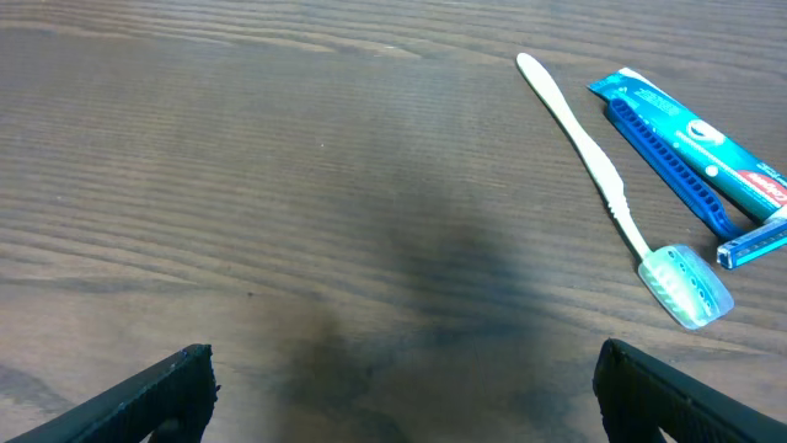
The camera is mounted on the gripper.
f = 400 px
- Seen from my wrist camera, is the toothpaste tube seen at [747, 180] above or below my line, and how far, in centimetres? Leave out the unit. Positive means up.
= 0.3
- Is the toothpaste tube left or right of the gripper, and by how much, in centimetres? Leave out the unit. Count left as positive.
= -17.8
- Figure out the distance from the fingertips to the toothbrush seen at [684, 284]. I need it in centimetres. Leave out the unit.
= 15.4
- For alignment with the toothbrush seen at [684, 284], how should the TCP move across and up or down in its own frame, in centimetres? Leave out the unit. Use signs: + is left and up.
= (-13.0, -3.1)
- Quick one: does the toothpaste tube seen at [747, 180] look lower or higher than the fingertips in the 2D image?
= higher
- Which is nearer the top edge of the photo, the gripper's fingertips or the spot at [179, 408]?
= the gripper's fingertips
